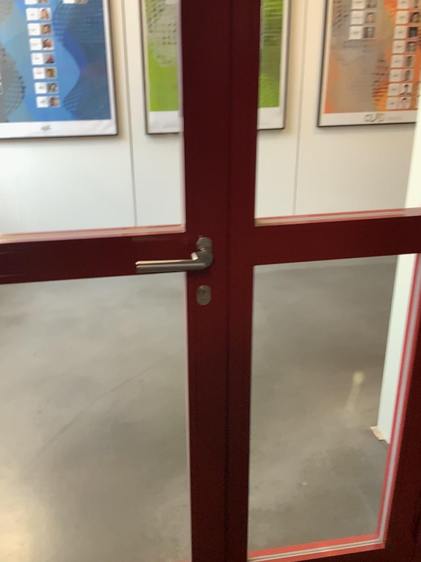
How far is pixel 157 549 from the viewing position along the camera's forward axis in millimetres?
1827

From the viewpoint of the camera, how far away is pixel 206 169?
1.18m

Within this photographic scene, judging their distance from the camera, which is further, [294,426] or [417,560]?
[294,426]

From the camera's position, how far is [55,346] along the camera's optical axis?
2.97 m

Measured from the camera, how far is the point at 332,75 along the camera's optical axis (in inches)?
150

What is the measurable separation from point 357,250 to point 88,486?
1335 millimetres

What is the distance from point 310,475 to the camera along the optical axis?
6.94 ft

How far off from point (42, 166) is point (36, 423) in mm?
1924

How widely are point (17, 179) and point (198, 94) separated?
2908 mm

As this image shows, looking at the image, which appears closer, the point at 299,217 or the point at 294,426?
the point at 299,217

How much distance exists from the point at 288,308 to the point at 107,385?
3.90ft

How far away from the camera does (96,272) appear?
1226mm

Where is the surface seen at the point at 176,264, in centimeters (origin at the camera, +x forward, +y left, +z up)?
(125, 7, 3)

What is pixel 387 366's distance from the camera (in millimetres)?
1946

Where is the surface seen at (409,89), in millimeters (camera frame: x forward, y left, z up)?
(3922, -1328, 1281)

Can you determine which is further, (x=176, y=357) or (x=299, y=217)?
(x=176, y=357)

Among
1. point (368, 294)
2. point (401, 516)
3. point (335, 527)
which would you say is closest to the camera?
point (401, 516)

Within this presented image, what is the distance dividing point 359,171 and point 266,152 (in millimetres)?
681

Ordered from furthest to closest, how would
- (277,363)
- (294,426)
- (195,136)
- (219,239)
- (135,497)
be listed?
(277,363) → (294,426) → (135,497) → (219,239) → (195,136)

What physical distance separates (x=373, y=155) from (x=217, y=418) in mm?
3142

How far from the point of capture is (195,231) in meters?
1.23

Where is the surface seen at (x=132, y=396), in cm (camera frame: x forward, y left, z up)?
(258, 34, -51)

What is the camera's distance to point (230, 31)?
108 cm
